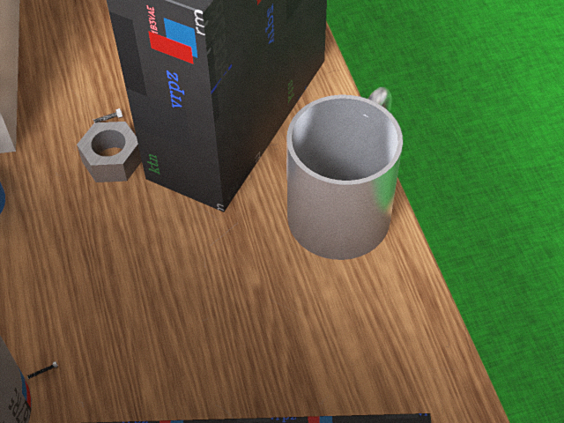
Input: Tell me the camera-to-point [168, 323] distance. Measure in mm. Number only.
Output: 585
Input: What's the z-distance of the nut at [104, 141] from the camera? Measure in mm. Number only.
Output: 659
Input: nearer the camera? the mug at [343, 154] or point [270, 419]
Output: point [270, 419]
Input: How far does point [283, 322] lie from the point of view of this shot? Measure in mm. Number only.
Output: 585
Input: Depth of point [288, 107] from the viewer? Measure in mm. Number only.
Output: 676
